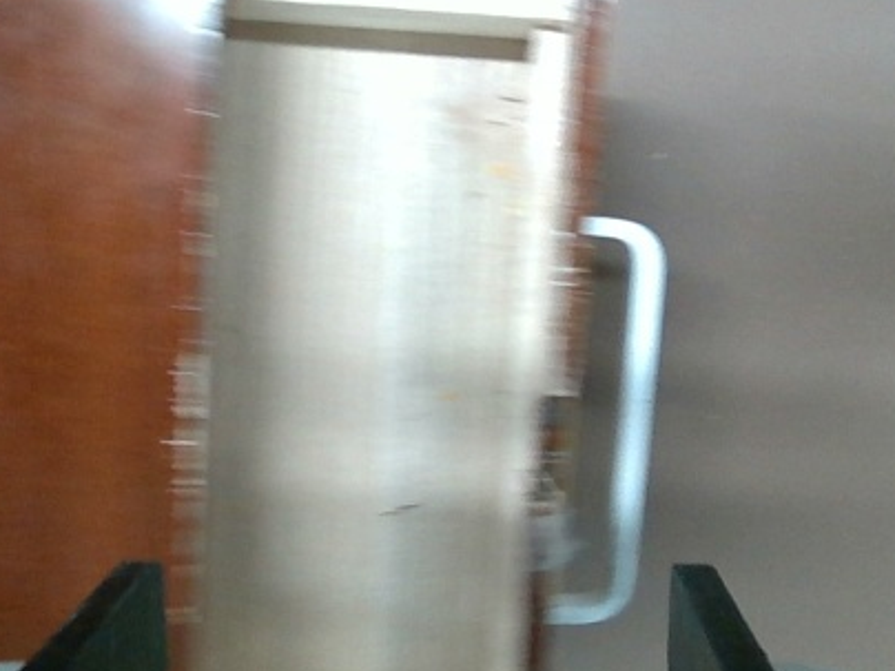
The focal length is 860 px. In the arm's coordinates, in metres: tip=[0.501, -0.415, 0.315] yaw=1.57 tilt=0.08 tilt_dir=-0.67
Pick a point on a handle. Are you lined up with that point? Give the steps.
Handle: at (588, 607)
Where the gripper would land: (473, 342)
Offset right in the image ≈ 0.047 m
Offset up in the image ≈ -0.111 m
Image right, in the arm's axes = (cos(yaw), sin(yaw)) = (cos(1.57), sin(1.57)) = (0.001, 1.000)
Image up, in the arm's axes = (-sin(yaw), cos(yaw)) = (-1.000, 0.001)
Move = offset right × image right + offset up × image up = 0.047 × (0.001, 1.000) + (-0.111) × (-1.000, 0.001) = (0.111, 0.047) m
Goal = tip + move = (0.501, -0.415) + (0.111, 0.047) = (0.612, -0.368) m
Length of the move = √(0.111² + 0.047²) = 0.121 m
Lined up (within 0.02 m)? 0.121 ≥ 0.02, so no
